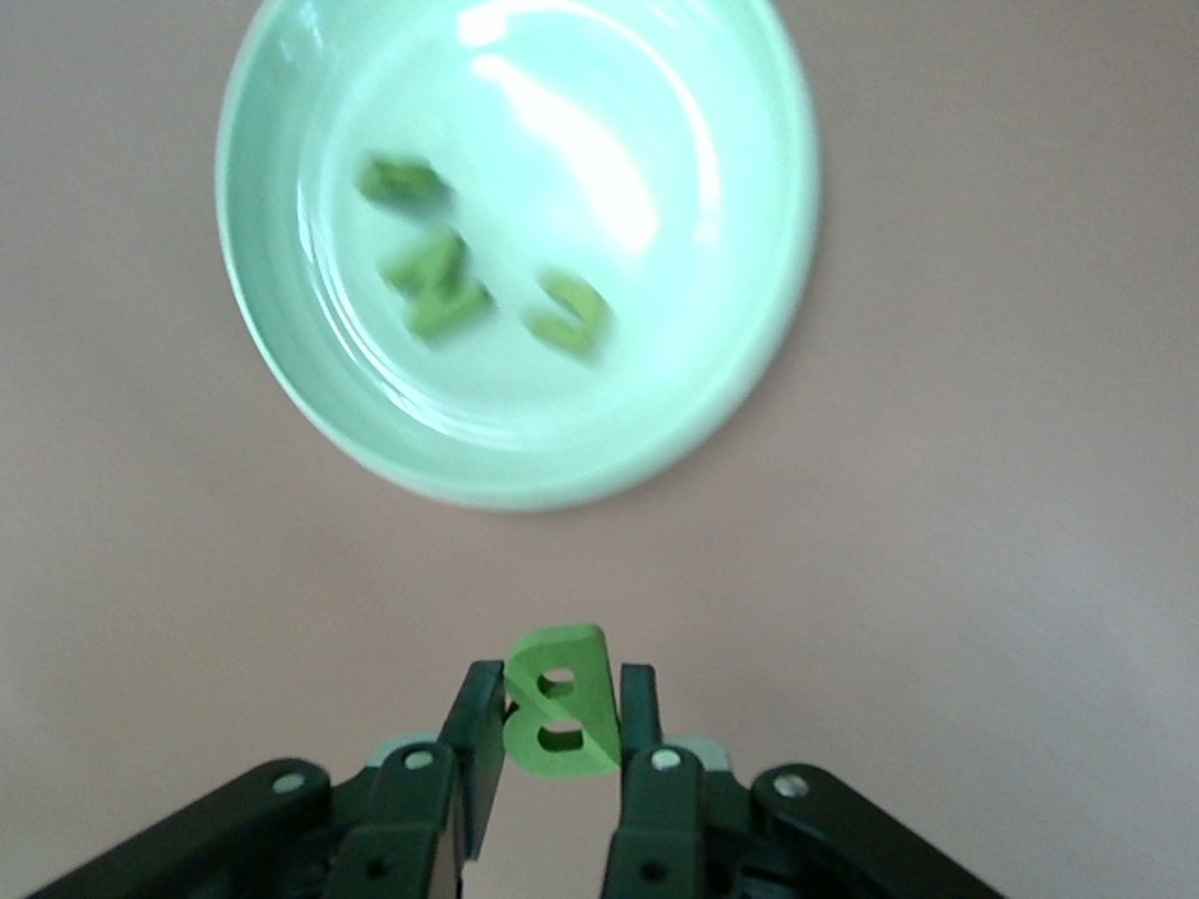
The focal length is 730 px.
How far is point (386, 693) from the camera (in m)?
0.298
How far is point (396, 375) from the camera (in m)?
0.266
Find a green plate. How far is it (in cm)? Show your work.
Pixel: (622, 145)
Opposite edges: (225, 254), (810, 254)
Size in the image = 810 - 225 = 585 px
Physical size ~ 19.7 cm
Depth = focal length * physical size / size in the image = 730 * 19.7 / 585 = 24.6 cm
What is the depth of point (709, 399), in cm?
23.4
